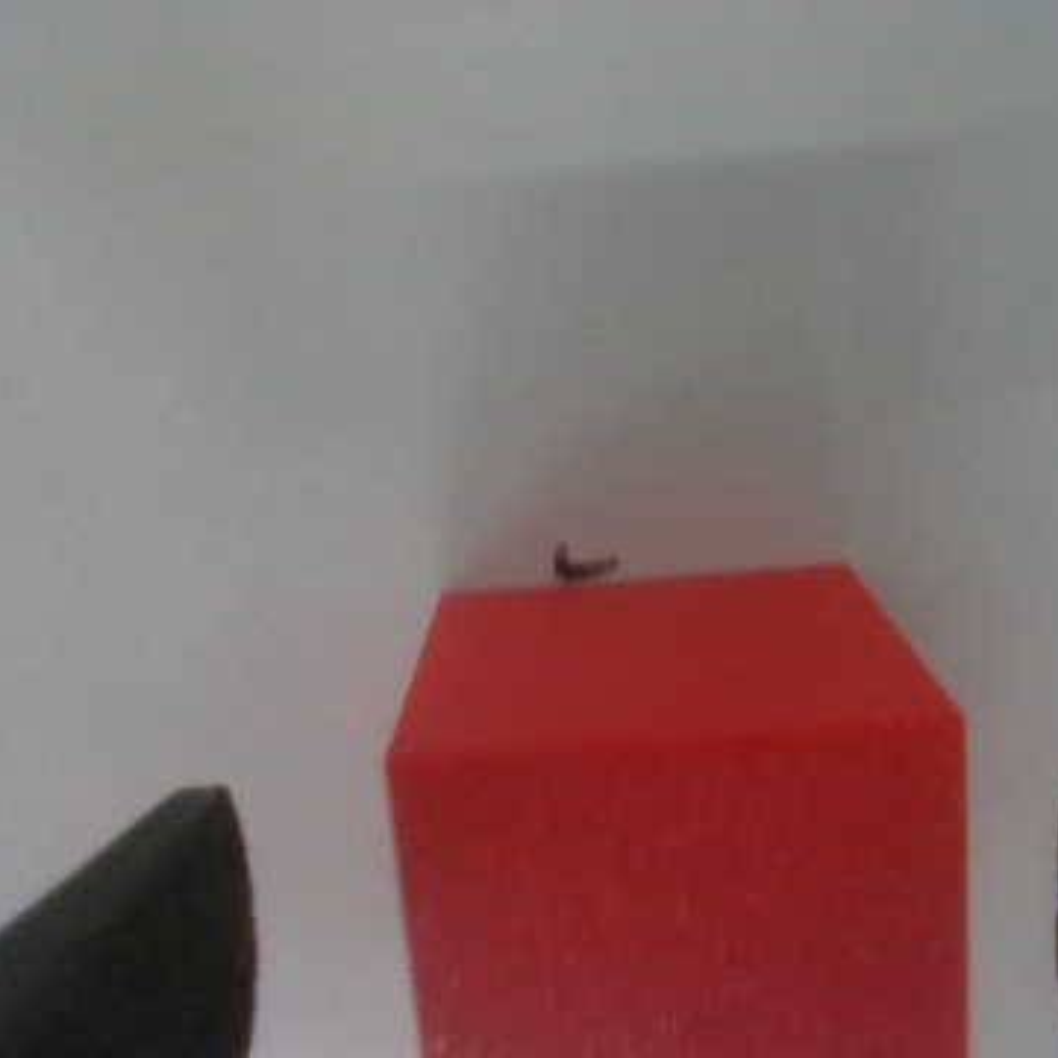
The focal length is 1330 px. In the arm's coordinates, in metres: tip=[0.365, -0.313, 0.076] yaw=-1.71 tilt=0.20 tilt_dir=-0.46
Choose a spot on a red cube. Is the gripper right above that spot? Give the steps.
Red cube: pixel (677, 809)
Where the gripper would land: (685, 855)
Gap right in the picture: about -0.001 m
Gap up in the picture: about 0.007 m
Picture right, in the arm's axes = (cos(yaw), sin(yaw)) = (cos(-1.71), sin(-1.71)) = (-0.139, -0.990)
Picture up, in the arm's axes = (-sin(yaw), cos(yaw)) = (0.990, -0.139)
Move = gap right * picture right + gap up * picture up = -0.001 * (-0.139, -0.990) + 0.007 * (0.990, -0.139) = (0.007, 0.000) m
New position = tip + move = (0.365, -0.313) + (0.007, 0.000) = (0.372, -0.313) m
Length of the move = sqrt(0.007^2 + 0.000^2) = 0.007 m
Lined up (within 0.02 m)? 0.007 < 0.02, so yes
